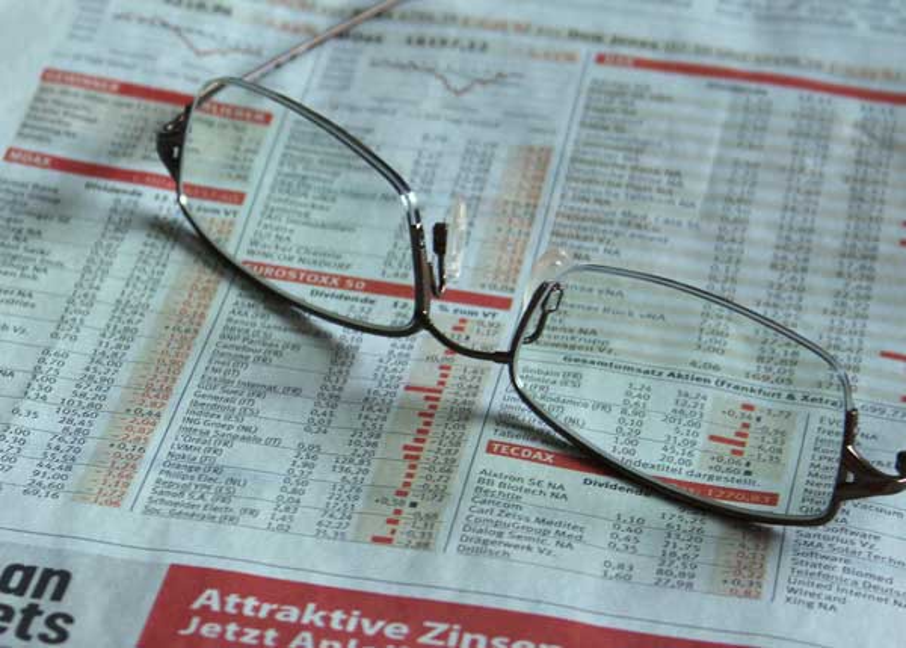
In real life, the lens rim located at (651, 481) is about 2.0 in long.
The lens rim located at (651, 481) sits 9.9 in from the camera.
